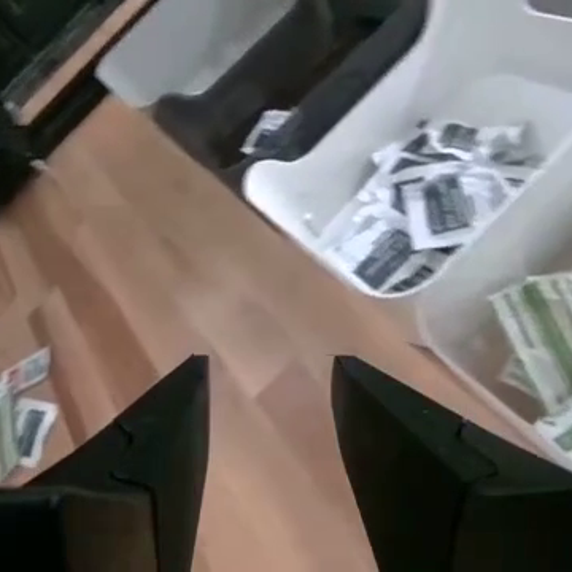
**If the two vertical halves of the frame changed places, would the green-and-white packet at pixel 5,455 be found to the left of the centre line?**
no

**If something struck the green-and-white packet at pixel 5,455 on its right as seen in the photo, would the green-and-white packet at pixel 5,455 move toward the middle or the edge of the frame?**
the edge

